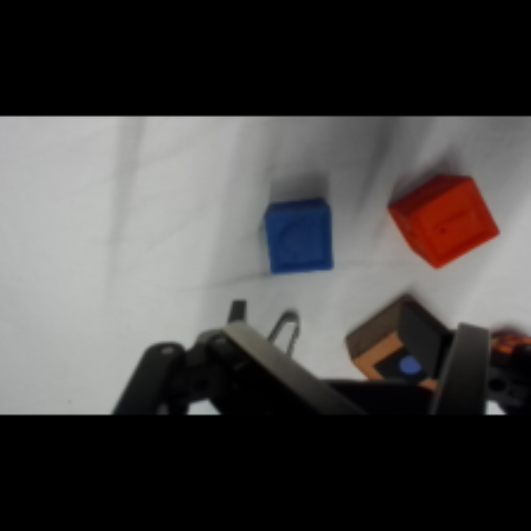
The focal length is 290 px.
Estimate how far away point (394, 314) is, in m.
0.301
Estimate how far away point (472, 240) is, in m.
0.235
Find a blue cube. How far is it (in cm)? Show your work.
Location: (299, 233)
Opposite edges: (269, 239), (331, 233)
Size in the image = √((331 - 269)² + (239 - 233)²) = 62 px
Physical size ≈ 5.2 cm
Distance = focal length × physical size / size in the image = 290 × 5.2 / 62 = 24.3 cm
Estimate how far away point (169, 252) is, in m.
0.314
